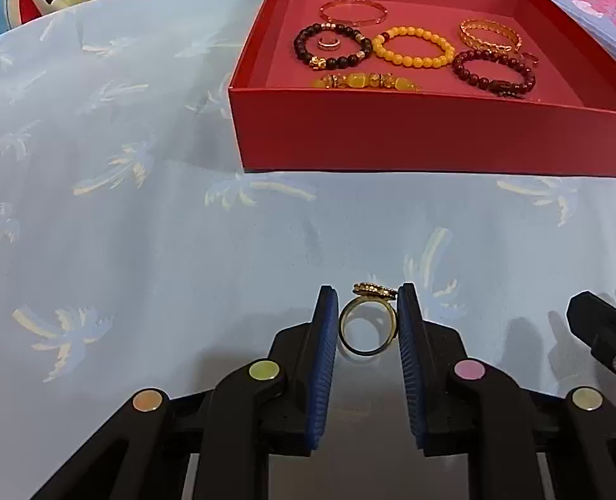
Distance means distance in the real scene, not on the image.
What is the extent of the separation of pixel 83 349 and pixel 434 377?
5.51 inches

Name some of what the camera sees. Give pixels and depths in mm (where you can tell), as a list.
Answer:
- pale blue palm-print cloth (112, 227): 177 mm
- gold chain bracelet (490, 35)
- thin pink-gold bangle (353, 9)
- gold ring (367, 333)
- yellow bead bracelet (414, 47)
- dark red bead bracelet (493, 74)

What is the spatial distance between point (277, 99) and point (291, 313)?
0.286 ft

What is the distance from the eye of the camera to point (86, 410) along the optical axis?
12.9 cm

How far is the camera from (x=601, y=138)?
15.7cm

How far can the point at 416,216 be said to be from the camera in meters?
0.174

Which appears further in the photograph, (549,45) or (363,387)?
(549,45)

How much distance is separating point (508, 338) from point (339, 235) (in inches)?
3.32

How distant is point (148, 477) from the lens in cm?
5.5

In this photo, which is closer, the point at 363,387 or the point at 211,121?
the point at 363,387

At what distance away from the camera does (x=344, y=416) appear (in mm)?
129

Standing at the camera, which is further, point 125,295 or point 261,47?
point 261,47

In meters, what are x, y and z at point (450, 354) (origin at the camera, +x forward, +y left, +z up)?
(0.084, -0.032, -0.025)

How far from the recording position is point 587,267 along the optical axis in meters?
0.153

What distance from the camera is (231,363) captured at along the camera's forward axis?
14.1 centimetres

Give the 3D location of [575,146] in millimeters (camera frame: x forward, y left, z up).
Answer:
(164, -139, 51)

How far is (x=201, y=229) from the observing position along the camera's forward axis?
0.575 feet

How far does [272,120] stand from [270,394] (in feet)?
0.399
